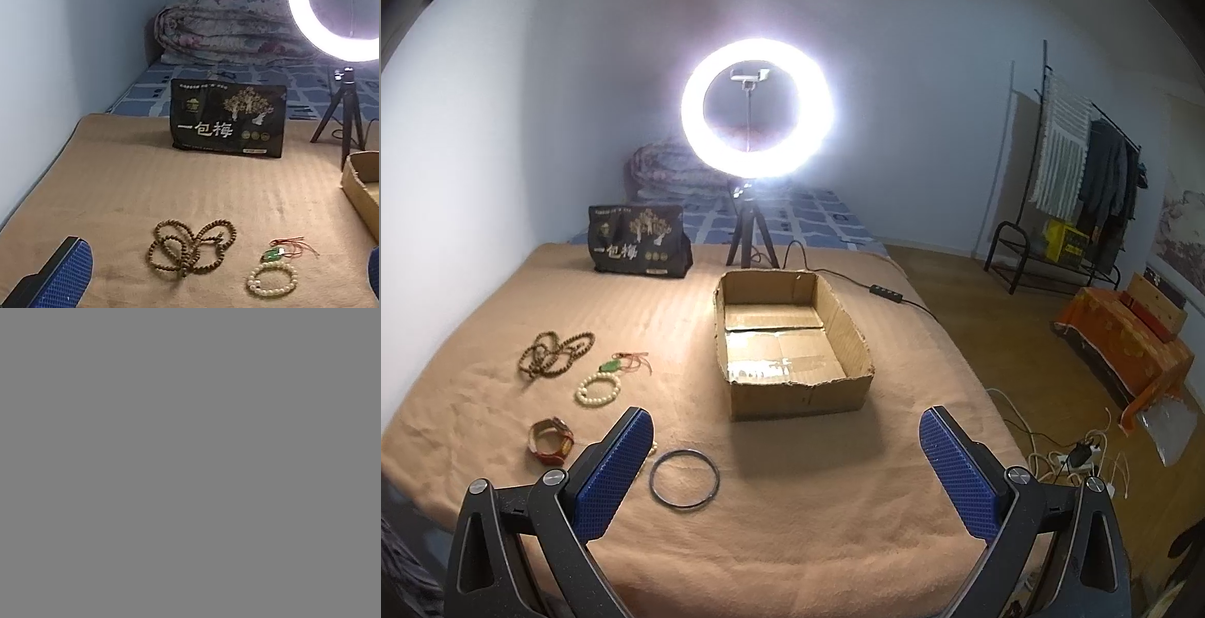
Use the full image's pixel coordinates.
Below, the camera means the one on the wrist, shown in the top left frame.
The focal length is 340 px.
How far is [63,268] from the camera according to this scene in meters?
0.094

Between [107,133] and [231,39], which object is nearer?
[107,133]

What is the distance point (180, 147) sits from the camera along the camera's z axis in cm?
70.5

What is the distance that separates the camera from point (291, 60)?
132.9 centimetres

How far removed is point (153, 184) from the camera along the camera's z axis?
1.941ft

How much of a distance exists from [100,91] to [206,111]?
393 mm

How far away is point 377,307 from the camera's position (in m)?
0.330

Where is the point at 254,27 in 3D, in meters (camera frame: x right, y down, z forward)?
(0.255, -0.517, 1.277)

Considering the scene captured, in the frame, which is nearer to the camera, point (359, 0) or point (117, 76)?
point (359, 0)

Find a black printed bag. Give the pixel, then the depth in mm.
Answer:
[227, 125], 664 mm

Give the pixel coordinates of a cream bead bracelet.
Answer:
[272,278]

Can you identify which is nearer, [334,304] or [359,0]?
[334,304]

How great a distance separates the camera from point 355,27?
1.753 feet

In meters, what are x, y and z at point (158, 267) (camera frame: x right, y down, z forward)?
(-0.042, 0.146, 0.417)

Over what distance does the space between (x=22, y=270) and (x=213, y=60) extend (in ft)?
3.746

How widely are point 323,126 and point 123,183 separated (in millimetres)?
435

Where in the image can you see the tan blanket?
(128, 206)

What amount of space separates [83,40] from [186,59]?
0.637 m

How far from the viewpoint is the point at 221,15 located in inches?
49.65

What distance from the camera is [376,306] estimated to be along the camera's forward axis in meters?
0.333
